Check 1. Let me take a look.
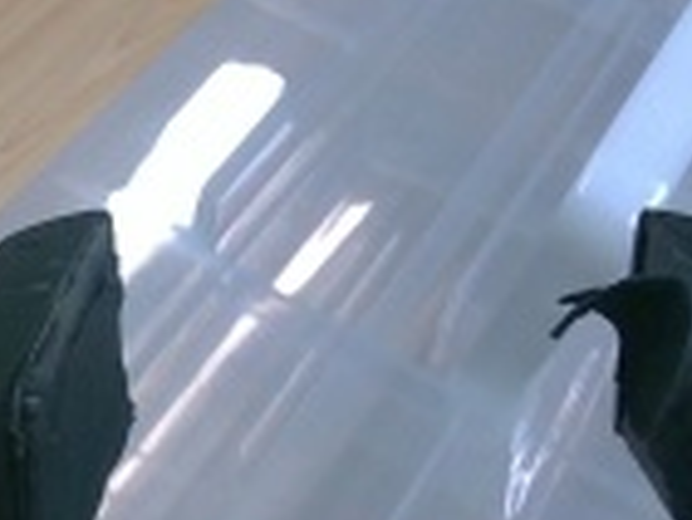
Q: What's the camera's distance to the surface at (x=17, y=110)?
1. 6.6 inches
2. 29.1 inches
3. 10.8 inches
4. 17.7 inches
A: 4
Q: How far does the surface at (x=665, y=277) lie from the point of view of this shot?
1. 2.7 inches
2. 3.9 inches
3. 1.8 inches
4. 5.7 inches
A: 2
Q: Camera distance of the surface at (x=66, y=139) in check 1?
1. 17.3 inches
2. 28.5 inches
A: 1
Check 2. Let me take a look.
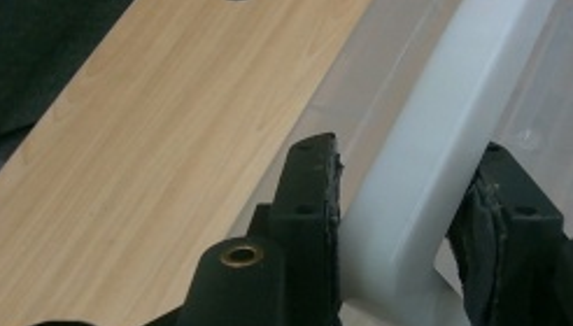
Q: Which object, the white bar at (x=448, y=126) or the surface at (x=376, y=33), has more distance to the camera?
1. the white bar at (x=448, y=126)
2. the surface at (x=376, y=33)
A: 2
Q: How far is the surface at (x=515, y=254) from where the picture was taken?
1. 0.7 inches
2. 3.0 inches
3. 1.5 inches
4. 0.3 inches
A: 2
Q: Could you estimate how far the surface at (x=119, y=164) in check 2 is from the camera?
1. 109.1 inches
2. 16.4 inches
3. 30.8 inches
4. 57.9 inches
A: 2
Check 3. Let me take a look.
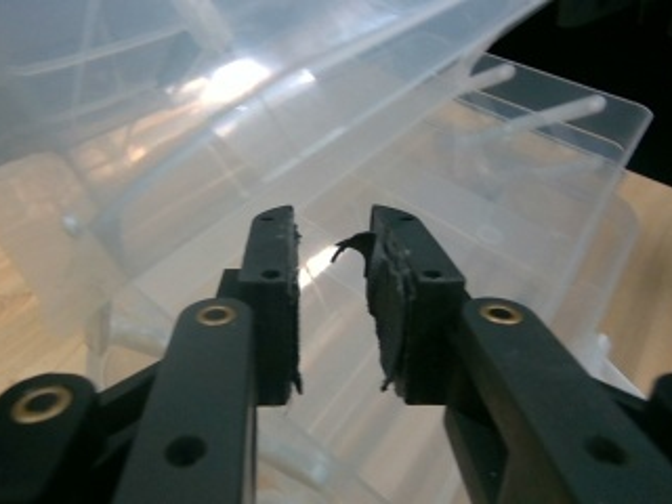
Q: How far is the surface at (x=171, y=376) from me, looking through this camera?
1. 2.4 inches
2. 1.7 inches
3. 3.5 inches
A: 1
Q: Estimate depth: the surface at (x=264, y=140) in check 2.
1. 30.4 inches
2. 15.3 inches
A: 2
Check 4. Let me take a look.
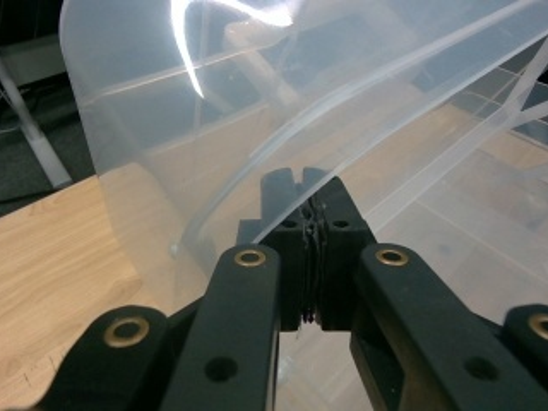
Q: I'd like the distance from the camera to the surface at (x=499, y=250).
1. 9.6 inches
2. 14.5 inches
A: 2
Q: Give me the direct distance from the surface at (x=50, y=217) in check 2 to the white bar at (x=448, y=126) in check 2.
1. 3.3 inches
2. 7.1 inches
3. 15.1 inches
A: 3
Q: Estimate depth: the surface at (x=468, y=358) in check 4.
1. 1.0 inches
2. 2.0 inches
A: 2
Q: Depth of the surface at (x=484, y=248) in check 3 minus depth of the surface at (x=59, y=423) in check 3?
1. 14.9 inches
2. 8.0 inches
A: 1
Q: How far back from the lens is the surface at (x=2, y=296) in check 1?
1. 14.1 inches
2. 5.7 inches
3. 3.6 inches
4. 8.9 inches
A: 3
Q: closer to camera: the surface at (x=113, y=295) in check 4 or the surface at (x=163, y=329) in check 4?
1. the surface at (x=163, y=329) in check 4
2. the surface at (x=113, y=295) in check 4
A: 1
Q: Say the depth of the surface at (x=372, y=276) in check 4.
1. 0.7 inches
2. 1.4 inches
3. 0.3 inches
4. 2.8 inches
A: 4
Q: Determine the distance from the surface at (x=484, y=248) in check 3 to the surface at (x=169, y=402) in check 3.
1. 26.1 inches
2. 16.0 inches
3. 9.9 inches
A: 2
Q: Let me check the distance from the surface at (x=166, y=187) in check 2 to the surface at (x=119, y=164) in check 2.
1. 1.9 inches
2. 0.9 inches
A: 1
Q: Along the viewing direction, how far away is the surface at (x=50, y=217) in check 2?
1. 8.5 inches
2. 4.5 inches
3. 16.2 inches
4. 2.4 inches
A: 3
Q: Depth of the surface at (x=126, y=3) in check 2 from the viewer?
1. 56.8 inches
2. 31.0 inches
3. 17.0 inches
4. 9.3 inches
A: 1
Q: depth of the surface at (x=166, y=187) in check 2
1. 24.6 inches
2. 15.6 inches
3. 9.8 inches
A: 2
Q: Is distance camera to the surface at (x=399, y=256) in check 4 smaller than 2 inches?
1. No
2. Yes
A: 1
